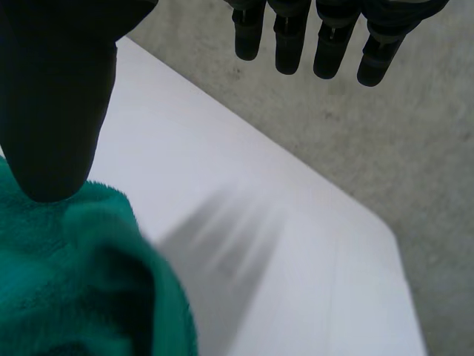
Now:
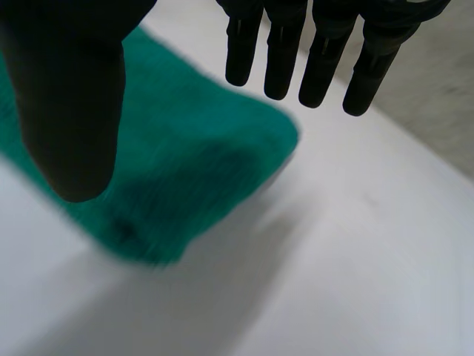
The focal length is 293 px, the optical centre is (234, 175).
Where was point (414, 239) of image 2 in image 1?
[277, 306]
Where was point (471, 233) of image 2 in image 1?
[347, 270]
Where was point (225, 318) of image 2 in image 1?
out of view
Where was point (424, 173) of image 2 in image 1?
[305, 207]
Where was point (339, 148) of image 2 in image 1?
[198, 201]
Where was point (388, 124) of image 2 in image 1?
[274, 153]
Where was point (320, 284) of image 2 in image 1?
out of view
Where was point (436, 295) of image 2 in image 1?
out of view
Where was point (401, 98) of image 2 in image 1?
[285, 124]
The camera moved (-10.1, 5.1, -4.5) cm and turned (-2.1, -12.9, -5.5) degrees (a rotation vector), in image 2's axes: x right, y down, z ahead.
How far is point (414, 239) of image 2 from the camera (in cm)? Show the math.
In image 1: (277, 306)
Lens distortion: small
Without the rotation = (277, 306) rotated by (2.1, 12.9, 5.5) degrees = (333, 307)
Parallax in x = 333 - 414 = -81 px
Pixels from centre = 333 - 234 = 99 px
Depth = (focal length × move right - pixels from centre × move ahead) / parallax = (293 × (-10.1) - 99 × (-4.5)) / (-81) = (-2959.3 - (-445.5)) / (-81) = -2513.8 / (-81) = 31.0 cm
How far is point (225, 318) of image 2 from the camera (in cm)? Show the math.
In image 1: out of view, so can't triangulate
Estimated depth ≈ 18.0 cm
